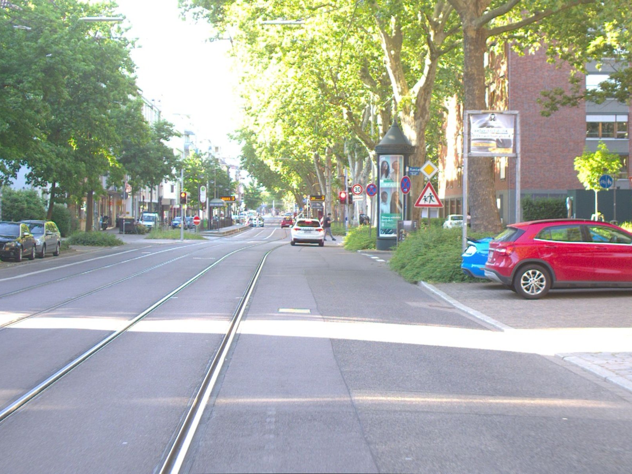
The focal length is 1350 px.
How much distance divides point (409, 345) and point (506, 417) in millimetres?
5587

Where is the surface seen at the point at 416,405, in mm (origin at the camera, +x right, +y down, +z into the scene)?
(809, 1355, 10971)

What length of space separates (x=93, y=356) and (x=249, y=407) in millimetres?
4212

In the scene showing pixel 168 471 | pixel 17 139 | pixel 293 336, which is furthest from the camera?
pixel 17 139

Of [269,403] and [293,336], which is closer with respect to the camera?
[269,403]

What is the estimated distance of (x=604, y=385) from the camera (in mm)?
13345

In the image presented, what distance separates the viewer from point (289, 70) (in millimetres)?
63796

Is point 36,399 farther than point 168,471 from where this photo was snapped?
Yes

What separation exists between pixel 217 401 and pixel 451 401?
1.97 meters

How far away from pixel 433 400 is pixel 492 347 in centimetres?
563

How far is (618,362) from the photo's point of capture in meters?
15.1

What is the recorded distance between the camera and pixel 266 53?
231ft

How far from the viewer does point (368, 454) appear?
8642 millimetres

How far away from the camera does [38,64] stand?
43631 mm

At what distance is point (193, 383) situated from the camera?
1216 centimetres

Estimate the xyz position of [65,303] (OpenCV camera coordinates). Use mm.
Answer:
(-4191, 1107, 22604)

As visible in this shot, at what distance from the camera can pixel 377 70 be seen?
7480 cm

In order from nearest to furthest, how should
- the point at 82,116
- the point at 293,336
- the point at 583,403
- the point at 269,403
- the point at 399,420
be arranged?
the point at 399,420 → the point at 269,403 → the point at 583,403 → the point at 293,336 → the point at 82,116

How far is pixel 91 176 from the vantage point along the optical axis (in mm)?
61235

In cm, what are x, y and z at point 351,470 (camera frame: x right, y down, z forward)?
(21, 140, 818)

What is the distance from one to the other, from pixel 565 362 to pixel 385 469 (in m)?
7.58

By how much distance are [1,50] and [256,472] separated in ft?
125

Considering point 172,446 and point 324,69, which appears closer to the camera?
point 172,446
